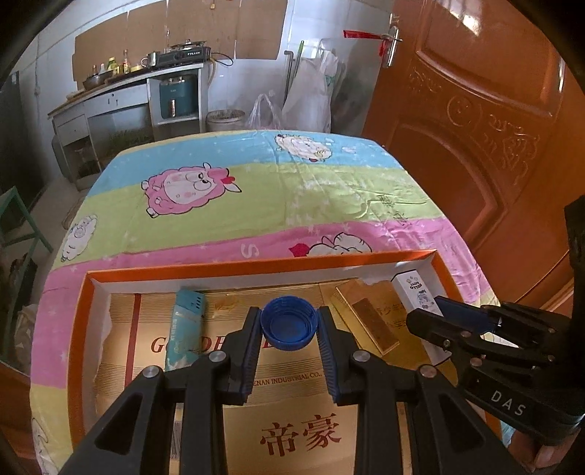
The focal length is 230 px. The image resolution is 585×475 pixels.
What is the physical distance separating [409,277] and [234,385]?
0.478ft

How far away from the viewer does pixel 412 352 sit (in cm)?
14.3

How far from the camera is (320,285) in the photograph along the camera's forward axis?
0.175 meters

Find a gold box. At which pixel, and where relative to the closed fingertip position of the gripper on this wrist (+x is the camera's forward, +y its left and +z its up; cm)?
(369, 322), offset (1.0, -5.4, -1.0)

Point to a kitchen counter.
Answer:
(121, 88)

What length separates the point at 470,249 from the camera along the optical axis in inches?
17.40

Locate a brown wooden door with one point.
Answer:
[475, 128]

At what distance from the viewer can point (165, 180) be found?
24.7 centimetres

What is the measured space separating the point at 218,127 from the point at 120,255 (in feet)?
4.830

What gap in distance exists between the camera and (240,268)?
148 mm

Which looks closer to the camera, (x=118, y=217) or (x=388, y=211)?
(x=118, y=217)

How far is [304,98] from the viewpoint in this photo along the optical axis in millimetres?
1008

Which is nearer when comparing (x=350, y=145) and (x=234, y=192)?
(x=234, y=192)

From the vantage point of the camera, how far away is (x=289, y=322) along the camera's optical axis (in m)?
0.121

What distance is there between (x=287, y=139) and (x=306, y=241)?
23.6 centimetres

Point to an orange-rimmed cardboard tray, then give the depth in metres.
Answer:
[256, 265], 0.149 metres

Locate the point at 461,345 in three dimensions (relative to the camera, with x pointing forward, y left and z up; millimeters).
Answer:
(87, -92, -48)

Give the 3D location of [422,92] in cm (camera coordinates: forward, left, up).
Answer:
(45.6, -40.0, 49.4)

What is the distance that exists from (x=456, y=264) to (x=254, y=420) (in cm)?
26.6

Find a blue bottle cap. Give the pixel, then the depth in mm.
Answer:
(289,325), 120 mm

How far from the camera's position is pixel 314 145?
1.150 ft

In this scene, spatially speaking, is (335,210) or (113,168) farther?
(113,168)

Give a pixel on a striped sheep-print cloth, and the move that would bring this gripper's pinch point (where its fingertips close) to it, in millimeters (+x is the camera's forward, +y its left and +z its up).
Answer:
[278,190], offset (119, 14, 109)
